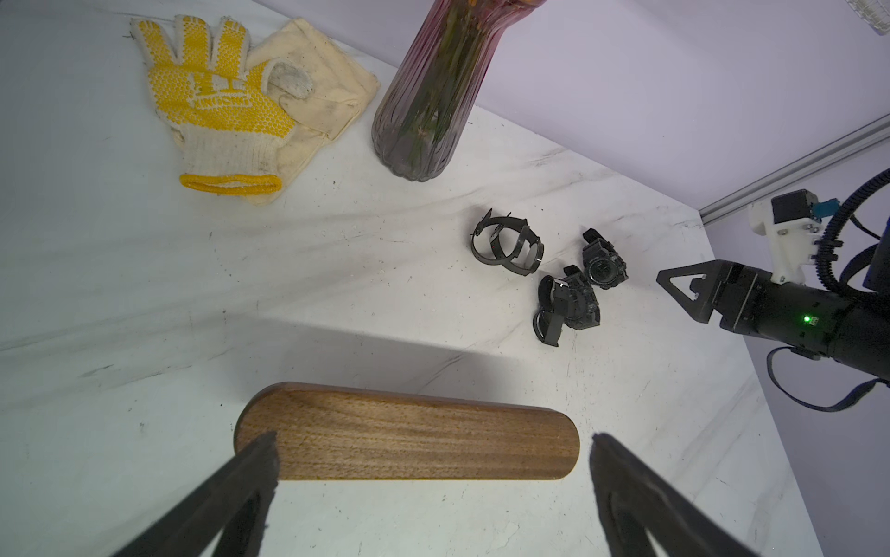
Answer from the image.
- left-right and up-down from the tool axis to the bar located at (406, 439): 20 millimeters to the left; 95 millimeters down
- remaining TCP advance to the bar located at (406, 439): 76 millimeters
